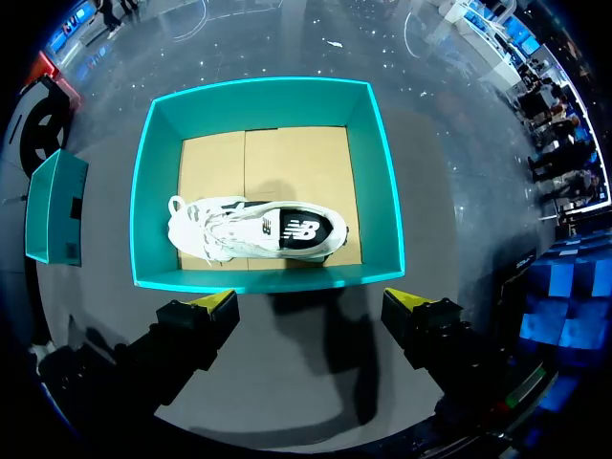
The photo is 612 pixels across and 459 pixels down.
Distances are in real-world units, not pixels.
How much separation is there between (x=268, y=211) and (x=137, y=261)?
0.669 feet

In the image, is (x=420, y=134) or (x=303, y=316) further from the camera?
(x=420, y=134)

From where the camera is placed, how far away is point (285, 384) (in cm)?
32.3

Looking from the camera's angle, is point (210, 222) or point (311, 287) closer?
point (311, 287)

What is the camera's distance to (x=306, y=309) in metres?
0.351

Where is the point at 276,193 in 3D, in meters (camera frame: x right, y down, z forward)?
(-0.057, -0.050, 0.366)

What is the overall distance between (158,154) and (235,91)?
168mm

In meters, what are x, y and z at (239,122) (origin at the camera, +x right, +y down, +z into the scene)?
(-0.131, -0.188, 0.341)

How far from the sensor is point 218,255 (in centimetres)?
28.1

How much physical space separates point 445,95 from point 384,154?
192.9 centimetres

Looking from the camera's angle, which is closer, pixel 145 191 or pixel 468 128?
pixel 145 191

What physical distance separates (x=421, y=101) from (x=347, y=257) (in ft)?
5.304

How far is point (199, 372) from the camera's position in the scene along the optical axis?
304mm

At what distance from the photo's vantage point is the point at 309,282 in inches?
9.02

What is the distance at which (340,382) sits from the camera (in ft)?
1.103

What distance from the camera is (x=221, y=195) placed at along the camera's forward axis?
1.156 ft

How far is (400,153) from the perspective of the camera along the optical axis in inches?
16.47

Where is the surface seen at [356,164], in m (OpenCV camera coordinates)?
(0.090, -0.105, 0.364)

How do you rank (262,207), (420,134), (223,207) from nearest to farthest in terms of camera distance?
(262,207)
(223,207)
(420,134)

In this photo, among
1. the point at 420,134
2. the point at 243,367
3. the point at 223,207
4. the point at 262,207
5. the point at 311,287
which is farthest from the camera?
the point at 420,134

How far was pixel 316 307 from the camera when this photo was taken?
1.162 feet

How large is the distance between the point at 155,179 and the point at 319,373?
0.482 m

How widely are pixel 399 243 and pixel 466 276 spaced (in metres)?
1.615
